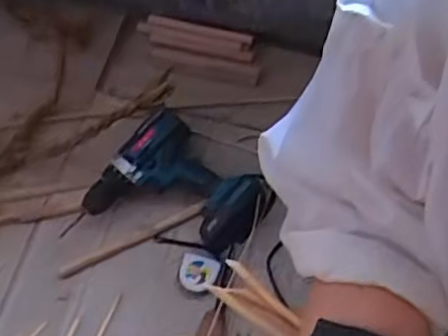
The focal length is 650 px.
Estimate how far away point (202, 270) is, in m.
0.880
